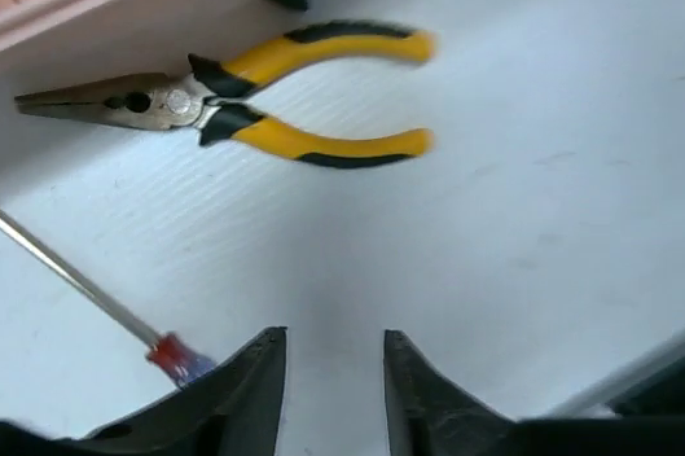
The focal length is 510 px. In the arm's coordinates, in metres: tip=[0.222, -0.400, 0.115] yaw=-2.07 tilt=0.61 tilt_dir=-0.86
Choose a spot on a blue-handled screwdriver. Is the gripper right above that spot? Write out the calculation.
Blue-handled screwdriver: at (70, 277)
Where the gripper would land: (292, 256)
Offset right in the picture ≈ -0.098 m
Offset up in the picture ≈ -0.004 m
Picture right, in the arm's axes = (cos(yaw), sin(yaw)) = (cos(-2.07), sin(-2.07)) = (-0.479, -0.878)
Picture up, in the arm's axes = (-sin(yaw), cos(yaw)) = (0.878, -0.479)
Move = offset right × picture right + offset up × picture up = -0.098 × (-0.479, -0.878) + (-0.004) × (0.878, -0.479) = (0.043, 0.088) m
Target = tip + move = (0.222, -0.400) + (0.043, 0.088) = (0.265, -0.312) m
Length of the move = √(0.043² + 0.088²) = 0.098 m
Lined up (within 0.02 m)? 0.098 ≥ 0.02, so no
